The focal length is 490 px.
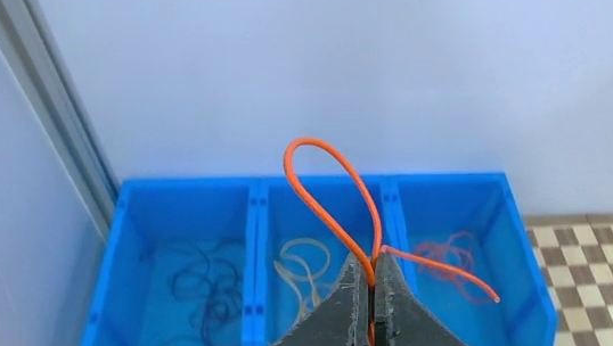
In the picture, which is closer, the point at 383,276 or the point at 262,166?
the point at 383,276

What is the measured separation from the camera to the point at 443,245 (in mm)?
641

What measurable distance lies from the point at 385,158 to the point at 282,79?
16.0 centimetres

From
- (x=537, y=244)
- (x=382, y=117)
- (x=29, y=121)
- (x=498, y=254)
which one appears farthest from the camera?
(x=537, y=244)

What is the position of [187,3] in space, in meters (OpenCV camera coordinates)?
(-0.099, -0.143, 0.447)

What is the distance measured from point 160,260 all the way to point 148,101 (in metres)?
0.222

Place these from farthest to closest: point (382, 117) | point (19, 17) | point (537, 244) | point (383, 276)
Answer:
point (537, 244) → point (382, 117) → point (19, 17) → point (383, 276)

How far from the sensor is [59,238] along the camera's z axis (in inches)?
20.80

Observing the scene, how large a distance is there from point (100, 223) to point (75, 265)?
7.2cm

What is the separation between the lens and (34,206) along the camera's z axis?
487 mm

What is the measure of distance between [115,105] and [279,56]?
17.5 centimetres

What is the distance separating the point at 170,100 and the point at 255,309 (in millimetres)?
224

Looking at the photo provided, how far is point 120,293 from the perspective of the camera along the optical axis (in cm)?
53.4

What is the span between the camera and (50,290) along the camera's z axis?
50.5 centimetres

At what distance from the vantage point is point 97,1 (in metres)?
0.448

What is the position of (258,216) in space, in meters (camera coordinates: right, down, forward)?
(-0.052, 0.049, 0.557)

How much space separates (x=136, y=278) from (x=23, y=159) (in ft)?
0.594

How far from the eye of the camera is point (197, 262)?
644 mm

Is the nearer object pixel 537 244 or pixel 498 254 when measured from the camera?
pixel 498 254

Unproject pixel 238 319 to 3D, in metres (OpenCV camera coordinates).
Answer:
(-0.079, 0.174, 0.589)

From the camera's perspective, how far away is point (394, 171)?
1.953ft

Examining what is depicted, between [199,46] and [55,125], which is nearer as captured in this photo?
[199,46]

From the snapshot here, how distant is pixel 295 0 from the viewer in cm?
44.3
